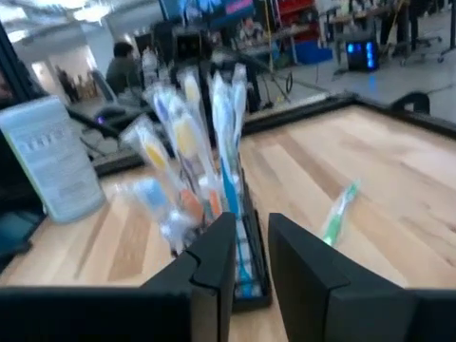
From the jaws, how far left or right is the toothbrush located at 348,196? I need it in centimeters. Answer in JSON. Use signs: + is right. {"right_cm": 15.3}
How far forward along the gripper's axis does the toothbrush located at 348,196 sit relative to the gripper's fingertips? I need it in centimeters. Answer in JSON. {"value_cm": 27.1}
